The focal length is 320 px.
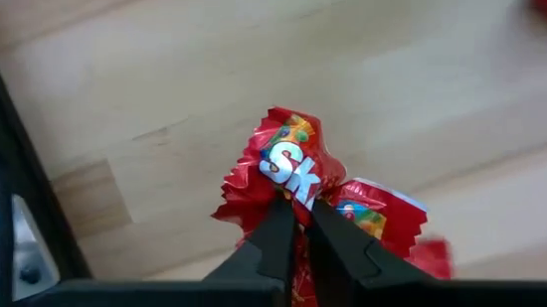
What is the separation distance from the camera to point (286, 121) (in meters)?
0.108

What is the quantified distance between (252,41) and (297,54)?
25 millimetres

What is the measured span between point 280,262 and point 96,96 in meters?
0.151

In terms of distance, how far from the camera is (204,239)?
0.183 metres

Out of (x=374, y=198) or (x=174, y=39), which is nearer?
(x=374, y=198)

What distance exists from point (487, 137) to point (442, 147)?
26mm

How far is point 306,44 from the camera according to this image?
16.9cm

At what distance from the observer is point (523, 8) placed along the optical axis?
0.170m

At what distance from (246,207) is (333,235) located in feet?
0.108

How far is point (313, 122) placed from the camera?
10.9 centimetres

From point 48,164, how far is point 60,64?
55 millimetres

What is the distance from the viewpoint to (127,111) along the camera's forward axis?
0.171 meters

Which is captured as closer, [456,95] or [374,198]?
[374,198]

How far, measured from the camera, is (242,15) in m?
0.166

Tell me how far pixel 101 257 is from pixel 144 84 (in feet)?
0.335

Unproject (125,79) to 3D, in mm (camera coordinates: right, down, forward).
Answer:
(-78, -39, 169)

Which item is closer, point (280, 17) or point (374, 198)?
point (374, 198)

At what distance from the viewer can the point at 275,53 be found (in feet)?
0.555

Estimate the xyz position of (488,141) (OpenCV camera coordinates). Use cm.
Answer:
(12.0, -0.7, 18.0)

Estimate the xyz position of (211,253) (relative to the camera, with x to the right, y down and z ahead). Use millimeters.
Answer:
(-36, 58, 184)

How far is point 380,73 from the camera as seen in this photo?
17.3 cm
